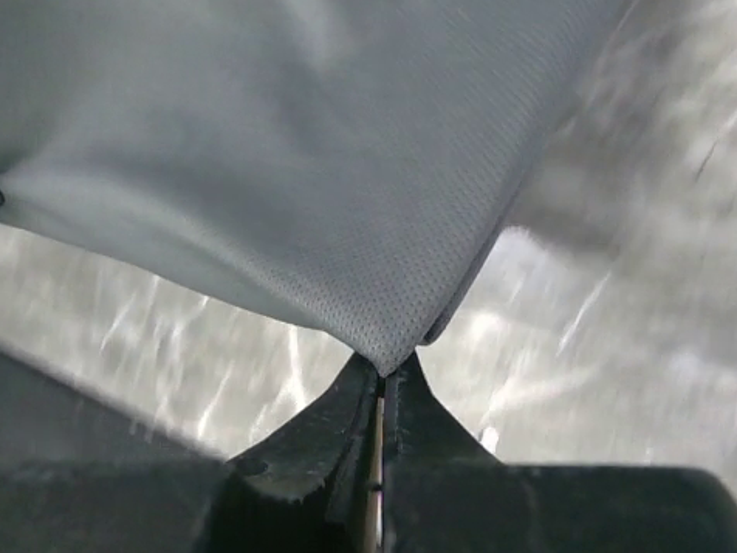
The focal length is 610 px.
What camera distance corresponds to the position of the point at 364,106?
0.602 feet

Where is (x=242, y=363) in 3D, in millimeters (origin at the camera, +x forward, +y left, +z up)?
(283, 57, -40)

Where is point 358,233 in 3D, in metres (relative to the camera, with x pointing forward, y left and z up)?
(0.167, 0.003, 0.012)

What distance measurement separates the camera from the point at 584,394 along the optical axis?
0.671ft

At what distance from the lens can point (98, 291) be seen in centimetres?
31.9

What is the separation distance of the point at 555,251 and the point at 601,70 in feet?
0.19

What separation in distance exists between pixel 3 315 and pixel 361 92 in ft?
0.96

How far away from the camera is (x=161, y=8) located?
8.57 inches

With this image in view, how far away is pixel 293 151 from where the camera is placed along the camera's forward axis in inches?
7.54

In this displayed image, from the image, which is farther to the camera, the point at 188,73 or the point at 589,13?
the point at 188,73

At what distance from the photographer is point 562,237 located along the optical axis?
0.631ft

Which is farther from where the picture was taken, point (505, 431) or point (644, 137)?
point (505, 431)

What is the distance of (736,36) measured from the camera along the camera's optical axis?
0.504ft

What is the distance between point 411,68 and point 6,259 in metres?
0.28

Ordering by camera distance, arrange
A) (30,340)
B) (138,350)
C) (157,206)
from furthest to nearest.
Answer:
(30,340) > (138,350) > (157,206)

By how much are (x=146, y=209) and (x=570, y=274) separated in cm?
14.1

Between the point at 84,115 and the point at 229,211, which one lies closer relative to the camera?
the point at 229,211

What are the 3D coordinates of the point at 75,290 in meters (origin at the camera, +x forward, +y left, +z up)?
(0.328, 0.153, -0.007)

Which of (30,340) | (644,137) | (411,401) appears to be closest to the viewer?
(411,401)

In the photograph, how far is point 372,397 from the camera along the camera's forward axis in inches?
4.07

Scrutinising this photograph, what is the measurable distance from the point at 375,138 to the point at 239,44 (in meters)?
0.06

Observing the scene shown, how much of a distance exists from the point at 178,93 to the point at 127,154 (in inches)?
1.09

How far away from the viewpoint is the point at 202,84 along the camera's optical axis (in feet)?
0.69
